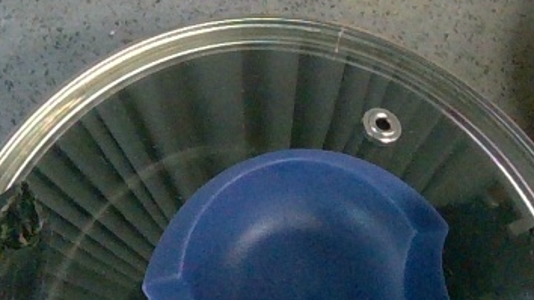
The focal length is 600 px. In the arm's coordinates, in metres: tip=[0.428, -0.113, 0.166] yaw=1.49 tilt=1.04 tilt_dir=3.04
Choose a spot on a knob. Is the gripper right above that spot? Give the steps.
Knob: pixel (316, 297)
Spot straight below the gripper: (271, 203)
Gap right in the picture ≈ 0.008 m
Gap up in the picture ≈ -0.015 m
Picture right, in the arm's axes = (cos(yaw), sin(yaw)) = (cos(1.49), sin(1.49)) = (0.081, 0.997)
Picture up, in the arm's axes = (-sin(yaw), cos(yaw)) = (-0.997, 0.081)
Move = gap right × picture right + gap up × picture up = 0.008 × (0.081, 0.997) + (-0.015) × (-0.997, 0.081) = (0.016, 0.007) m
Goal = tip + move = (0.428, -0.113) + (0.016, 0.007) = (0.444, -0.106) m
Length of the move = √(0.016² + 0.007²) = 0.017 m
Lined up (within 0.02 m)? 0.017 < 0.02, so yes
